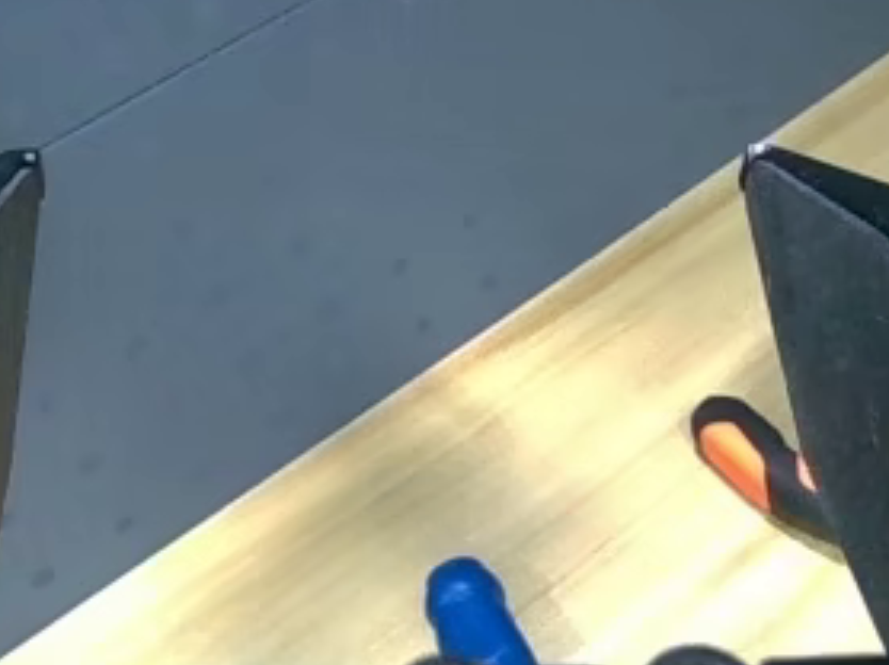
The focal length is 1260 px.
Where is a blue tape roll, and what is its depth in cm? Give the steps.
Location: (465, 596)
Edges: (435, 642), (505, 610)
Apparent size = sqrt((505 - 435)^2 + (642 - 610)^2) = 77 px
Actual size ≈ 1.8 cm
Depth = focal length * actual size / apparent size = 1260 * 1.8 / 77 = 29.5 cm
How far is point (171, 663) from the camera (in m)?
0.306
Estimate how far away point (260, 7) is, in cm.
28.1
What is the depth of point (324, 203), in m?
0.313
